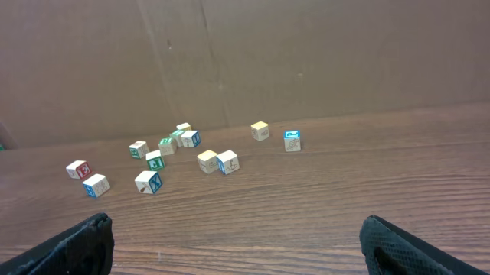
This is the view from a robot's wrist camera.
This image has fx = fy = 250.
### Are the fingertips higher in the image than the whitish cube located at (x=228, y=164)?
no

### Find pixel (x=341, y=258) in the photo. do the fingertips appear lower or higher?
higher

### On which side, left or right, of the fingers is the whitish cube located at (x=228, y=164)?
left

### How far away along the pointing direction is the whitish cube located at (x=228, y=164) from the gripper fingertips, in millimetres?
318

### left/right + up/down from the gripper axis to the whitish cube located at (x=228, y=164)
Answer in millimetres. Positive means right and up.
(-28, -163)

